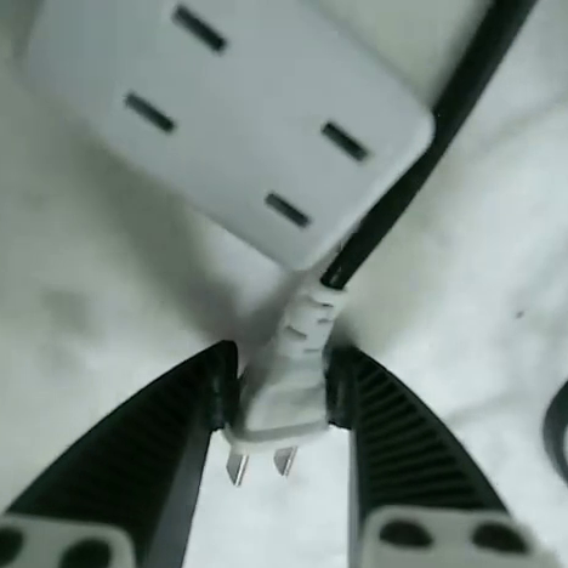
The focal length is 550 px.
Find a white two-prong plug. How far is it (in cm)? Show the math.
Pixel: (283, 413)
Opposite edges: (245, 372), (326, 398)
Span in the image = √((326 - 245)² + (398 - 372)²) = 85 px
Actual span ≈ 1.8 cm
Distance from the camera = focal length · actual span / span in the image = 550 · 1.8 / 85 = 11.6 cm
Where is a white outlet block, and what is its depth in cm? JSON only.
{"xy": [251, 103], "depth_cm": 7.6}
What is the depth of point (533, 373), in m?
0.110
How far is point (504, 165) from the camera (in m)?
0.084
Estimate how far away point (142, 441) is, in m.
0.096
